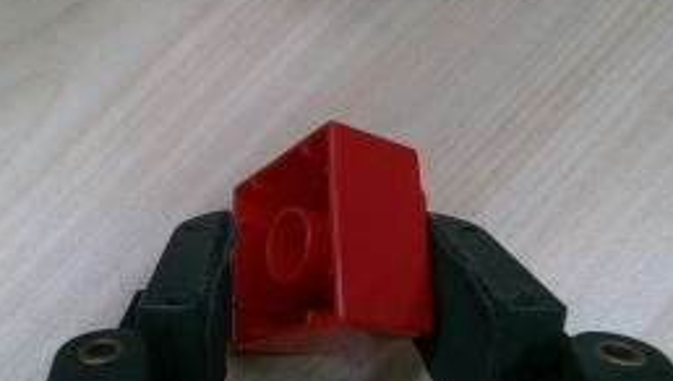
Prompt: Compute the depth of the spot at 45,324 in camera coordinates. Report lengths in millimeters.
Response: 109

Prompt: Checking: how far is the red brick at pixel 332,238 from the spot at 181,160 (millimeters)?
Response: 59

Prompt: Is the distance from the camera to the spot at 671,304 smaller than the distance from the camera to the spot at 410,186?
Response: No

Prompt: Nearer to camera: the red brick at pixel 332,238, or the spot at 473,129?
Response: red brick at pixel 332,238

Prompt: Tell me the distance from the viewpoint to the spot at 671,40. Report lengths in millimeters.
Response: 145

